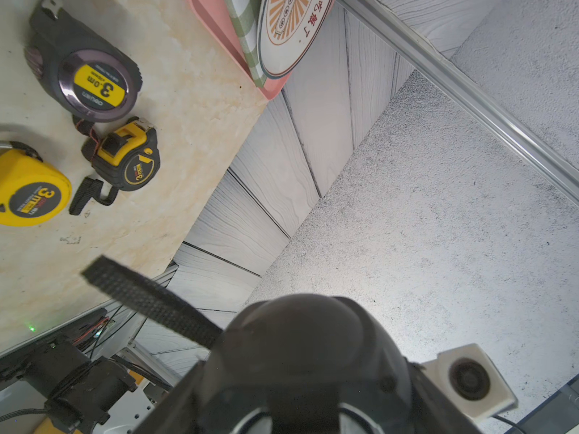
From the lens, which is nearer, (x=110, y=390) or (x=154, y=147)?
(x=154, y=147)

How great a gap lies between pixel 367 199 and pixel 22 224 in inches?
21.69

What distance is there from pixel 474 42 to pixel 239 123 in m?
0.43

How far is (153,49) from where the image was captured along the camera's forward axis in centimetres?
25.5

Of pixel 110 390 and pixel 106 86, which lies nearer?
pixel 106 86

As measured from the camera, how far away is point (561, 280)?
1.628ft

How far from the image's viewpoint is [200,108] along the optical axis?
36.7 cm

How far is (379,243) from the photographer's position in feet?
1.89

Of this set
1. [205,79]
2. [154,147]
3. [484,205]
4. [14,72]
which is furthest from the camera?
[484,205]

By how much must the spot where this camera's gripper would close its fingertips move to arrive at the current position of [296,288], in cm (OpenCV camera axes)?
(1.8, 12.1, 53.2)

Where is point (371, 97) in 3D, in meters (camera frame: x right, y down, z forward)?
(0.181, -0.242, 0.536)

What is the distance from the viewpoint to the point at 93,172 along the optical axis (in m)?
0.29

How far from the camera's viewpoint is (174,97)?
31.5 centimetres

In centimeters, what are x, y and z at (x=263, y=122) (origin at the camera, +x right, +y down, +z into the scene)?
(-5.7, -20.0, 56.9)

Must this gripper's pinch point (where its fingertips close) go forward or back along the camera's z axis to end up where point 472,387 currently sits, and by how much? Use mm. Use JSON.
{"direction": "forward", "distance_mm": 41}

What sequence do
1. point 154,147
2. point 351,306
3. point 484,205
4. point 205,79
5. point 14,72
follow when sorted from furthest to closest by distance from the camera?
point 484,205 > point 205,79 > point 154,147 > point 14,72 > point 351,306

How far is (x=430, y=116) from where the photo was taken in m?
0.53

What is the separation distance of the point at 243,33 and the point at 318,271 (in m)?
0.47

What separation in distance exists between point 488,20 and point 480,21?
0.45 inches

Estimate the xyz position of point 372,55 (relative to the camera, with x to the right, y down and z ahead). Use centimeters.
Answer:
(17.6, -31.4, 51.8)

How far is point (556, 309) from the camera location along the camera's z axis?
0.50 m

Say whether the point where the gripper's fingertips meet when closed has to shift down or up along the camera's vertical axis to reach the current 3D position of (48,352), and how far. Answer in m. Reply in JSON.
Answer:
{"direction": "down", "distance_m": 0.143}

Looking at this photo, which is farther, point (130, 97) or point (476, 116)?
point (476, 116)

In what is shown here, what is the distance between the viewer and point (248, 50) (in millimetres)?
325

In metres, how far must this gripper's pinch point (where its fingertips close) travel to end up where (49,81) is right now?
0.23

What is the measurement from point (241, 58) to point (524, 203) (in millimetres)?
617

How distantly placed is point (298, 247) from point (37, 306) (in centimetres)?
46.3
